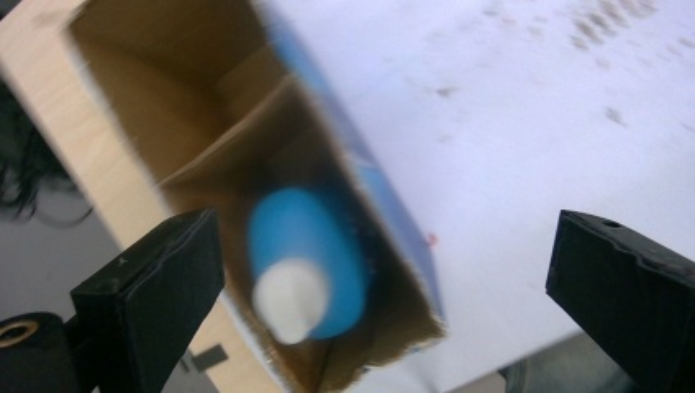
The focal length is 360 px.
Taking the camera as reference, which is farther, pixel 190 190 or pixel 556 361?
pixel 556 361

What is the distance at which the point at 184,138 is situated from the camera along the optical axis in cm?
24.3

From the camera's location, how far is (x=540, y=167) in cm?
31.6

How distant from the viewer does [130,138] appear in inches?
7.52

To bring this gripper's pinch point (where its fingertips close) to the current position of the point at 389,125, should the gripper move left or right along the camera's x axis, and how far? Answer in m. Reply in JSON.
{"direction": "right", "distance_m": 0.029}

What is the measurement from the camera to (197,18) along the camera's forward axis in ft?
0.820

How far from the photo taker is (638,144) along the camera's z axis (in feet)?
0.992

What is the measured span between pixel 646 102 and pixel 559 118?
0.069m

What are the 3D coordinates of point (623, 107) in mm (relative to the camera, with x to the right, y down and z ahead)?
(235, -76, 300)

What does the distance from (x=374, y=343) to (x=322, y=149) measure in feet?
0.604

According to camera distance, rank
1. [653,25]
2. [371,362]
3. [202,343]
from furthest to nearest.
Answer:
[202,343], [653,25], [371,362]

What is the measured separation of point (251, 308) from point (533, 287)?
0.263m

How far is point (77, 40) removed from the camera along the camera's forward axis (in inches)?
7.97

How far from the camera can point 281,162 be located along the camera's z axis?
1.125 ft

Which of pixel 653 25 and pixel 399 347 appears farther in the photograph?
pixel 653 25

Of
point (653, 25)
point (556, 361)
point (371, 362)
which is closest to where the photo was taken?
point (371, 362)

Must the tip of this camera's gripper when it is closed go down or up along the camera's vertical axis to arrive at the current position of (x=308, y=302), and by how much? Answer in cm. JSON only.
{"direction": "down", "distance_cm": 3.7}

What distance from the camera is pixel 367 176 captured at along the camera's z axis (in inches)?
8.70

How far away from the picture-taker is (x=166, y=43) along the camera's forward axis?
255 millimetres

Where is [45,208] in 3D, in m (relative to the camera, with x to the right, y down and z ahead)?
(-1.015, 0.040, 1.182)

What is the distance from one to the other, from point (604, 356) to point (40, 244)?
5.165 feet

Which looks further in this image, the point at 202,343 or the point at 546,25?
the point at 202,343

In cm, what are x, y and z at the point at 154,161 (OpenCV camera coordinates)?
(-10.8, -2.0, 19.8)

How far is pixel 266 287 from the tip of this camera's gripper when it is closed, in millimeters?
65

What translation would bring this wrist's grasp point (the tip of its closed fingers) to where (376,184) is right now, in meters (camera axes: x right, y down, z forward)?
(0.009, -0.016, 0.125)

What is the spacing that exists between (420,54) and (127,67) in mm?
230

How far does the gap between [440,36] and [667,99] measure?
0.196m
